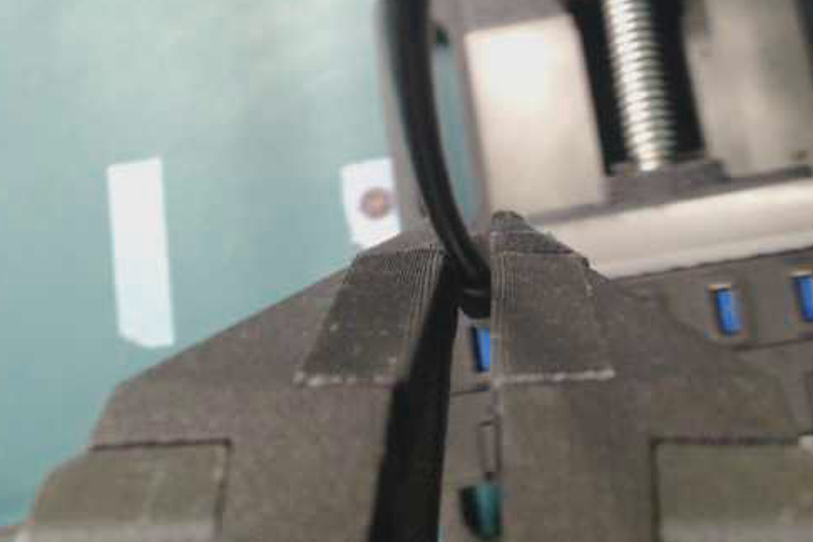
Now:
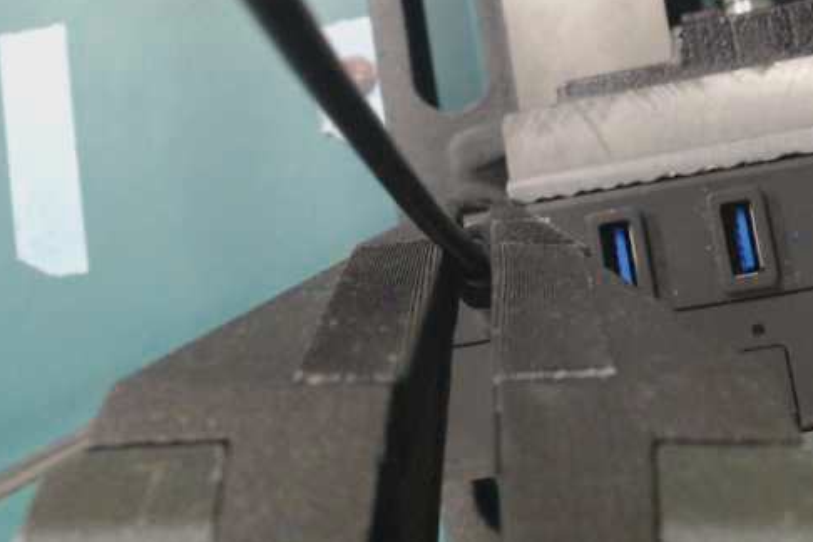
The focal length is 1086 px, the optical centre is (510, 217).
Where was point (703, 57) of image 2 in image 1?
[621, 199]
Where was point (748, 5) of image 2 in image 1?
[652, 164]
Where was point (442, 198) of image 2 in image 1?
hidden
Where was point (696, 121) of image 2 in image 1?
[615, 243]
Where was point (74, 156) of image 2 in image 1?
[164, 257]
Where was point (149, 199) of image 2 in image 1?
[220, 290]
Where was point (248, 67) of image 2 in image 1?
[297, 194]
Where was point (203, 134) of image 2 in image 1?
[262, 243]
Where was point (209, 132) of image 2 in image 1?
[267, 241]
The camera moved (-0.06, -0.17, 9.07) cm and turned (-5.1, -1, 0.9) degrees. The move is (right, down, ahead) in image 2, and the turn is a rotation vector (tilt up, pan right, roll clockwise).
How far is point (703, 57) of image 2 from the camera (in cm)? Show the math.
Match in image 1: (621, 199)
Lens distortion: small
With the camera's turn undone = (621, 199) rotated by (5.1, 1, -0.9) degrees = (640, 100)
Disparity in x = 640 − 703 = -63 px
Pixels from centre = 640 − 510 = 130 px
Depth = (focal length × move right − pixels from centre × move ahead) ÷ disparity = (1086 × (-0.06) − 130 × 9.07) ÷ (-63) = (-65.16 − 1179.1) ÷ (-63) = -1244.26 ÷ (-63) = 19.8 cm
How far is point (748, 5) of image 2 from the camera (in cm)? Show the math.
Match in image 1: (652, 164)
Lens distortion: small
With the camera's turn undone = (652, 164) rotated by (5.1, 1, -0.9) degrees = (671, 64)
Disparity in x = 671 − 748 = -77 px
Pixels from centre = 671 − 510 = 161 px
Depth = (focal length × move right − pixels from centre × move ahead) ÷ disparity = (1086 × (-0.06) − 161 × 9.07) ÷ (-77) = (-65.16 − 1460.27) ÷ (-77) = -1525.43 ÷ (-77) = 19.8 cm
